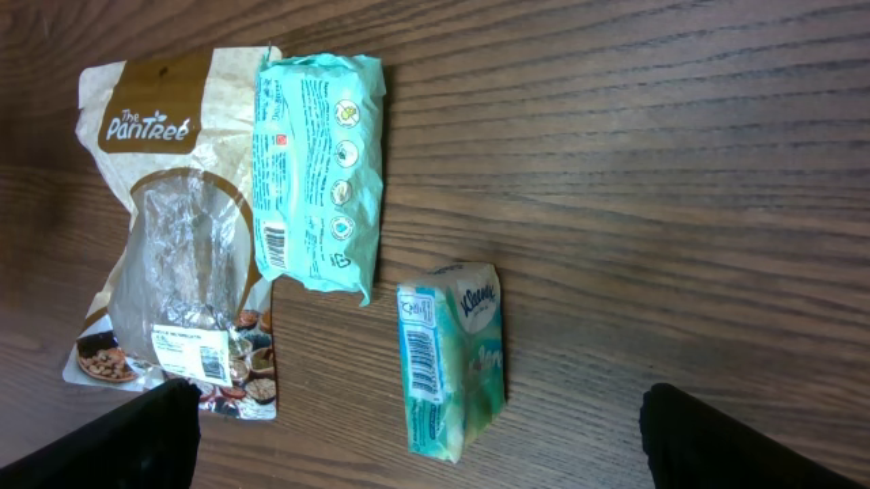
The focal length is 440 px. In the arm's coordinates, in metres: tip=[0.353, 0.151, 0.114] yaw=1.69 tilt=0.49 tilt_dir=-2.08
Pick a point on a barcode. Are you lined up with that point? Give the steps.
Barcode: at (418, 337)
Going straight down, the gripper lands at: (534, 283)
Offset right in the picture: about -0.037 m
Offset up in the picture: about -0.016 m
Picture right, in the arm's axes = (cos(yaw), sin(yaw)) = (cos(1.69), sin(1.69)) = (-0.119, 0.993)
Picture up, in the arm's axes = (-sin(yaw), cos(yaw)) = (-0.993, -0.119)
Move = offset right * picture right + offset up * picture up = -0.037 * (-0.119, 0.993) + (-0.016) * (-0.993, -0.119) = (0.020, -0.035) m
New position = tip + move = (0.353, 0.151) + (0.020, -0.035) = (0.373, 0.116) m
Distance to move = sqrt(0.020^2 + (-0.035)^2) = 0.040 m
Lined up (within 0.02 m)? 0.040 >= 0.02, so no
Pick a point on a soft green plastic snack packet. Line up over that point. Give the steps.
Soft green plastic snack packet: at (318, 184)
Going straight down, the gripper lands at: (534, 283)
Offset right in the picture: about -0.104 m
Offset up in the picture: about 0.045 m
Picture right, in the arm's axes = (cos(yaw), sin(yaw)) = (cos(1.69), sin(1.69)) = (-0.119, 0.993)
Picture up, in the arm's axes = (-sin(yaw), cos(yaw)) = (-0.993, -0.119)
Move = offset right * picture right + offset up * picture up = -0.104 * (-0.119, 0.993) + 0.045 * (-0.993, -0.119) = (-0.032, -0.109) m
New position = tip + move = (0.353, 0.151) + (-0.032, -0.109) = (0.321, 0.042) m
Distance to move = sqrt((-0.032)^2 + (-0.109)^2) = 0.114 m
Already lined up (within 0.02 m)? 0.114 >= 0.02, so no
